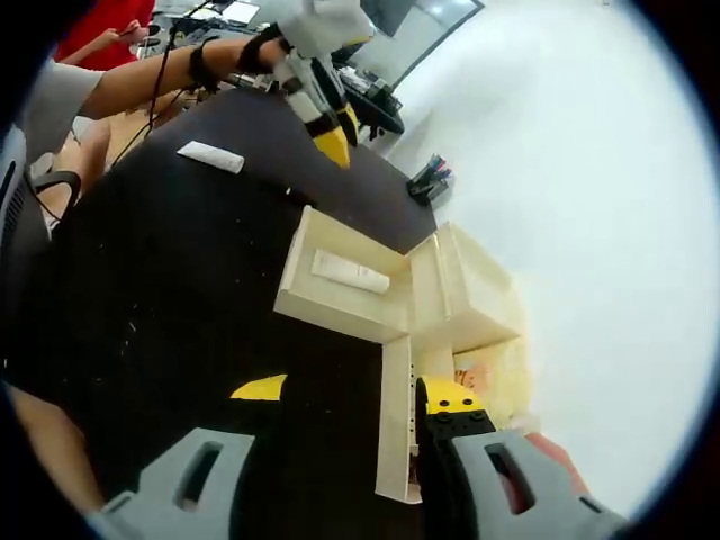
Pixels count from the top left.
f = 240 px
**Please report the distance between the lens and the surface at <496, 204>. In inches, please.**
19.2 in.

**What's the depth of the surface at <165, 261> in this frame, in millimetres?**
198 mm.

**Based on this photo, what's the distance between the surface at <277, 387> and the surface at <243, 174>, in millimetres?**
339 mm.

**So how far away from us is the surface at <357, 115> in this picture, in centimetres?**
113.4 cm.

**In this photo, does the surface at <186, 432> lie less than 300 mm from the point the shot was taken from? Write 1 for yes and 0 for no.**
1

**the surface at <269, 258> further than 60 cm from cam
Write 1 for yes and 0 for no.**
0

